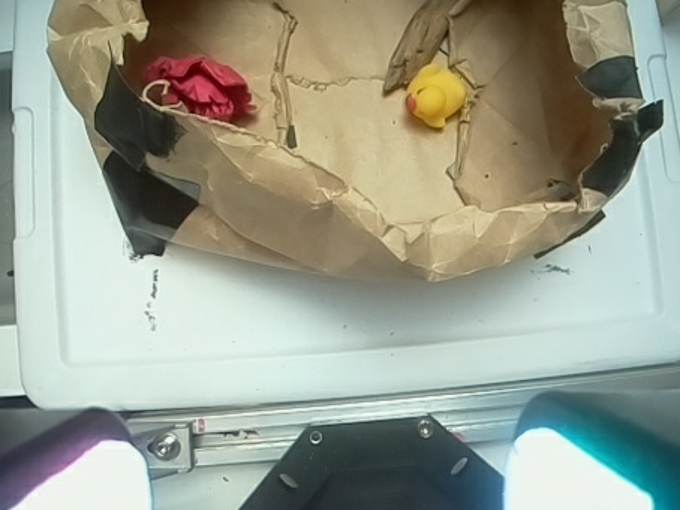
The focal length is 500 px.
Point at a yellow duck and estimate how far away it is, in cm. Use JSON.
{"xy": [436, 94], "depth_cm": 27.5}
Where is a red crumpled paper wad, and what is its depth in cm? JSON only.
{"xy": [202, 83], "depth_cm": 26.0}
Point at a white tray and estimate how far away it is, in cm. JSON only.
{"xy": [351, 326], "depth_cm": 28.7}
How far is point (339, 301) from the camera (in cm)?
28.8
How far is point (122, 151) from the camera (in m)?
0.209
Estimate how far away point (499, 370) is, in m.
0.282
